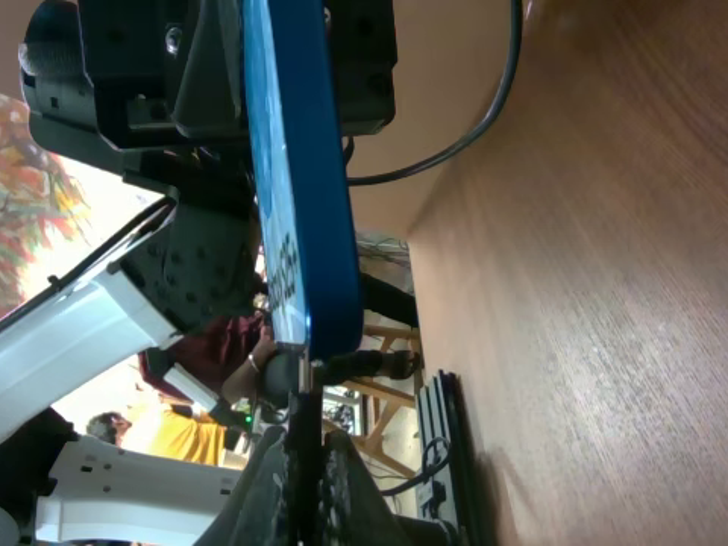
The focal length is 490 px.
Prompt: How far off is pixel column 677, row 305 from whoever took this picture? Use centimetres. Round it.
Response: From the viewpoint of this photo, pixel column 677, row 305 is 34 centimetres away.

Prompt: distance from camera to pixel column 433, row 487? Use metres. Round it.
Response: The range from the camera to pixel column 433, row 487 is 0.49 metres.

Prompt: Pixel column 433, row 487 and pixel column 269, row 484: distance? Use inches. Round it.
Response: The Euclidean distance from pixel column 433, row 487 to pixel column 269, row 484 measures 18 inches.

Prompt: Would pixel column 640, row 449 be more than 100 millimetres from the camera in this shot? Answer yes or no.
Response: yes

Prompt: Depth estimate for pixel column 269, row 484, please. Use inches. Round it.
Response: From the lens, pixel column 269, row 484 is about 3 inches away.

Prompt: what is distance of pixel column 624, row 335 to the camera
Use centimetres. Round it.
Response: The z-distance from the camera to pixel column 624, row 335 is 37 centimetres.

